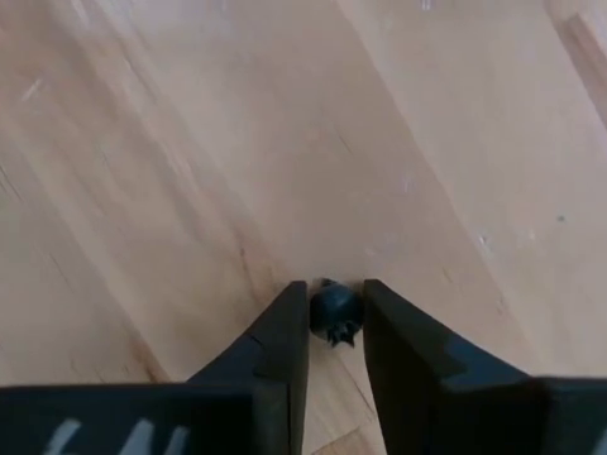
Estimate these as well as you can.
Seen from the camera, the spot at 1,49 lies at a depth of 9.9 cm.
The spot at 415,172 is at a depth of 10.3 cm.
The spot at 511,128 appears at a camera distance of 10.2 cm.
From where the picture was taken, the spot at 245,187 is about 10.3 cm away.
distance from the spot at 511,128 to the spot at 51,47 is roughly 11.5 cm
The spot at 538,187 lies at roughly 10.3 cm from the camera.
